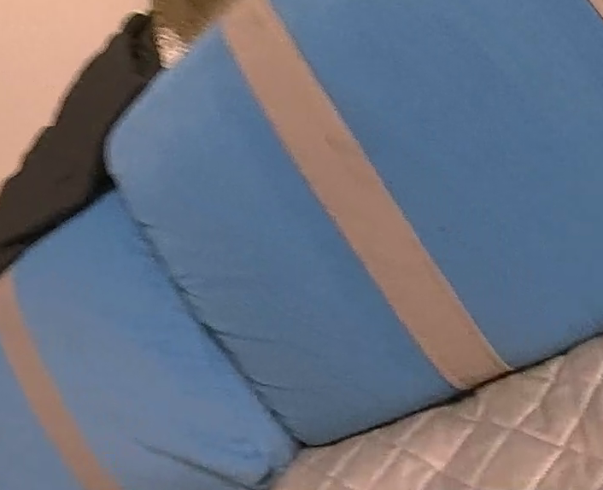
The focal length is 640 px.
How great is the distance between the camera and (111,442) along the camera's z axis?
56.1 cm

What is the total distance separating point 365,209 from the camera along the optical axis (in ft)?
1.367

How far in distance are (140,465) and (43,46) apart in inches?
23.35

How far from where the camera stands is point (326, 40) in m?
0.405

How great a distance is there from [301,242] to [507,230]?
0.462ft

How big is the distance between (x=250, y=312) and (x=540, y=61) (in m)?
0.275

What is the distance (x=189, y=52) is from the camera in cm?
48.4

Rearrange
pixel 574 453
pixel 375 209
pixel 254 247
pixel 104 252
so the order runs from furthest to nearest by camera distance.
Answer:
1. pixel 104 252
2. pixel 254 247
3. pixel 375 209
4. pixel 574 453

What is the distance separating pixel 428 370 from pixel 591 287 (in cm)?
13.0

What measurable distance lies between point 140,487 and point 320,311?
0.888ft

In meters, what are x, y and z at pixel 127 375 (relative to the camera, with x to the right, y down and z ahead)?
(-0.155, 0.112, 0.547)

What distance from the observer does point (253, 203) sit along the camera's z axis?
45.4 centimetres

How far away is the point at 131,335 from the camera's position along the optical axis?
54.6 centimetres

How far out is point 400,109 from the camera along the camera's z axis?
39.0 cm

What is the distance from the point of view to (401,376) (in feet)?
1.472

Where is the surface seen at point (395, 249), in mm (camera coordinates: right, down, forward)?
(61, 2, 416)

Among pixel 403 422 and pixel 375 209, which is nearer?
pixel 375 209

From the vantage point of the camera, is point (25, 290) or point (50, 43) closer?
point (25, 290)

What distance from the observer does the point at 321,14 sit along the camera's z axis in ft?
1.326

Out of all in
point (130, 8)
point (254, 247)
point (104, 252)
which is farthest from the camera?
point (130, 8)

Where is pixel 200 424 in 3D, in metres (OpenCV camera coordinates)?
(-0.087, 0.152, 0.528)

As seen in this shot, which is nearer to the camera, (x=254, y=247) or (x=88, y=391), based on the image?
(x=254, y=247)

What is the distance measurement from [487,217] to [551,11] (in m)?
0.134
